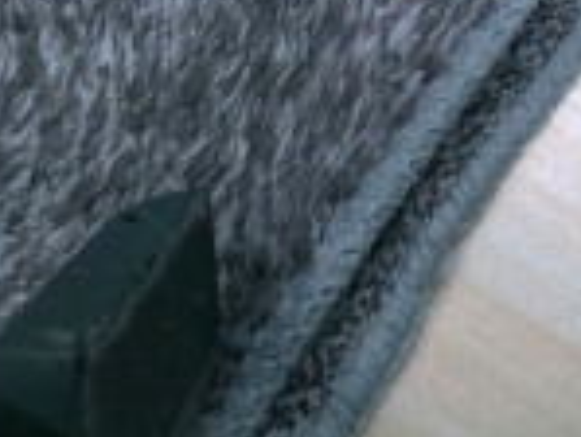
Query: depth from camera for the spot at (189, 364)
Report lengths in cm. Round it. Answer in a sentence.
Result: In camera coordinates, the spot at (189, 364) has a depth of 9 centimeters.
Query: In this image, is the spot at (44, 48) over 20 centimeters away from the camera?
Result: no
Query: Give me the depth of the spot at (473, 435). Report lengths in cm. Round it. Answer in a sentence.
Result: Looking through the camera, the spot at (473, 435) is about 10 centimeters away.
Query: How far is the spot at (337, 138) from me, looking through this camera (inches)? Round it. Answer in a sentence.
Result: In camera coordinates, the spot at (337, 138) has a depth of 5 inches.
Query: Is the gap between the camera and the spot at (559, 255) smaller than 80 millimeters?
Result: no
